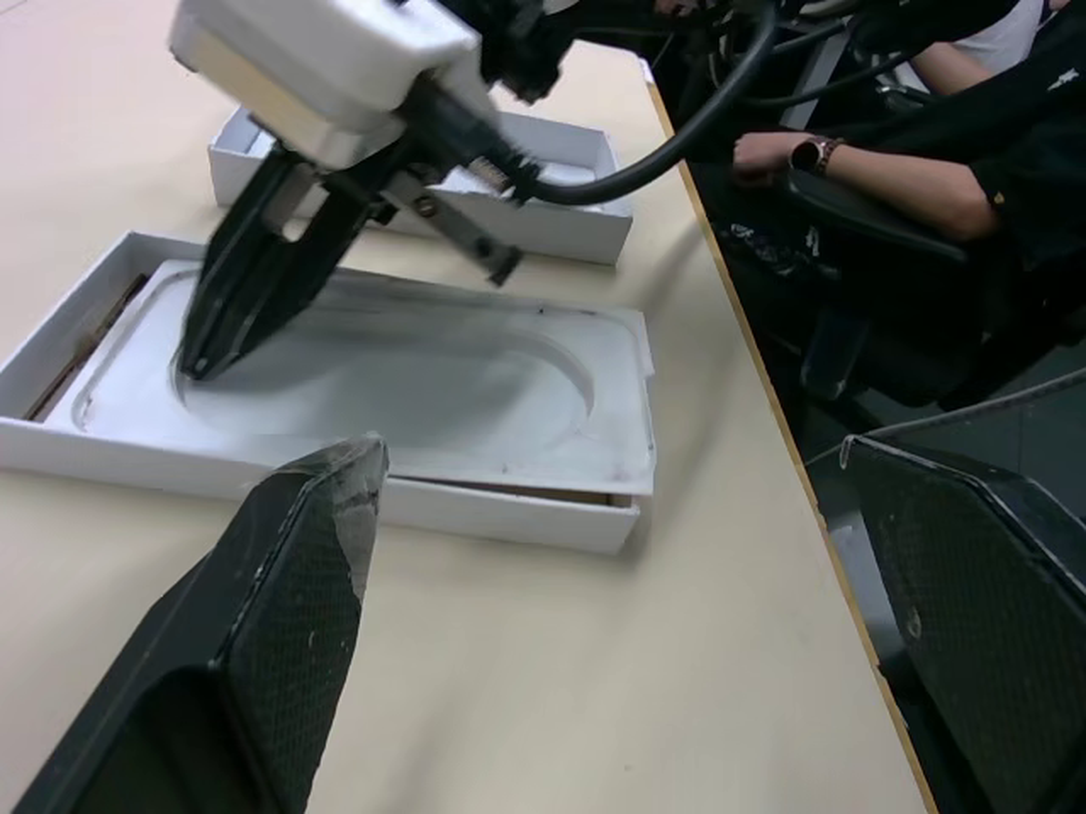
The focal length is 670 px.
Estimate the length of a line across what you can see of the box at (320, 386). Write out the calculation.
True size ≈ 19.6 cm
Edges: (25, 343), (652, 436)
Apparent size = √((652 - 25)² + (436 - 343)²) = 634 px
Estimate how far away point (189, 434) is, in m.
0.192
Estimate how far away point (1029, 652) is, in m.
0.064
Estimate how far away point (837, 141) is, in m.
0.904
